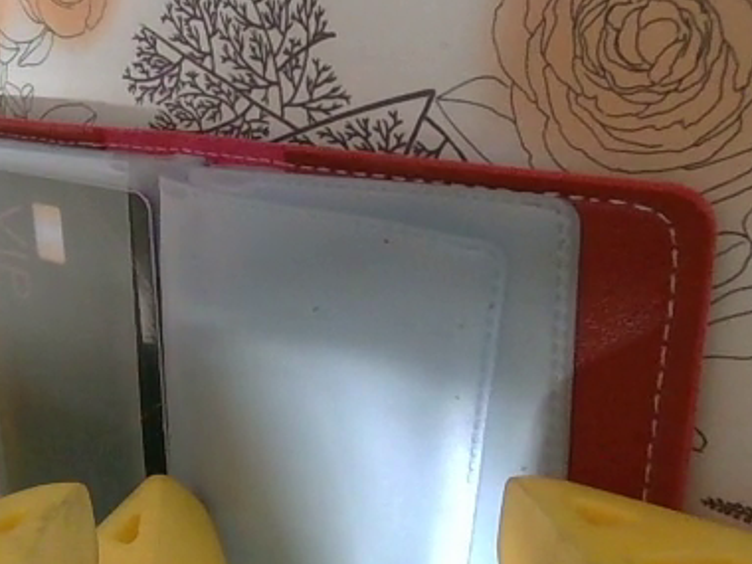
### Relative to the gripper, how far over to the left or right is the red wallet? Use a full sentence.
For the fingers to line up with the red wallet, the hand should shift 4.0 cm right.

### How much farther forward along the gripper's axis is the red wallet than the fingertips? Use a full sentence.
To be level with the red wallet, the gripper must still advance 0.9 cm.

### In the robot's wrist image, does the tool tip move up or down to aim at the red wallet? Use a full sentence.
In the camera picture, the jaws need to travel toward the red wallet by going up.

